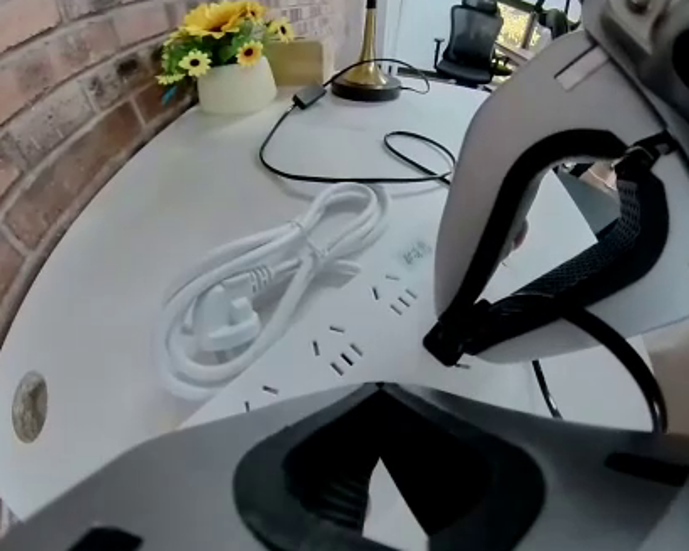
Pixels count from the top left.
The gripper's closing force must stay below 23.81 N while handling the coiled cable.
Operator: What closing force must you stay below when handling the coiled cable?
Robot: You must keep the closing force below 23.81 N.
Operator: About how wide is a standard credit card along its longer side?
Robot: about 8.6 cm
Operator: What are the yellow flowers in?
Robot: a cream-colored pot
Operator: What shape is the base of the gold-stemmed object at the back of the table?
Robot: round
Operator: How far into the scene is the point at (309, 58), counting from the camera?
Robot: about 37.6 cm
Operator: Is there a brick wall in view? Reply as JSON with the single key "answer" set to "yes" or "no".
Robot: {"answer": "yes"}
